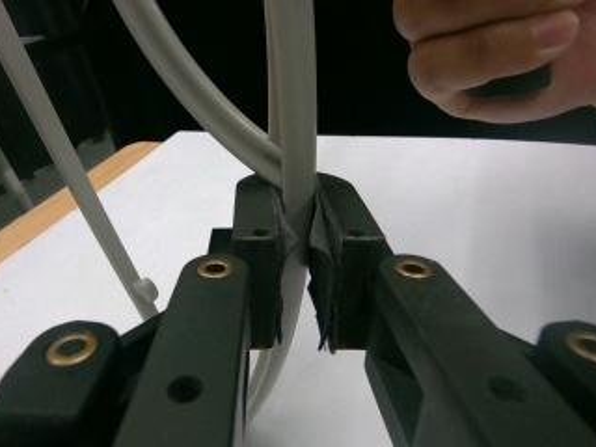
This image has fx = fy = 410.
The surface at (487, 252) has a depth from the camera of 12.0 inches.
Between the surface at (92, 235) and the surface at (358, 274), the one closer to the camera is the surface at (358, 274).
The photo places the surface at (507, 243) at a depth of 12.2 inches.
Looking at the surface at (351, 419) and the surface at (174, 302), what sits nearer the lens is the surface at (174, 302).
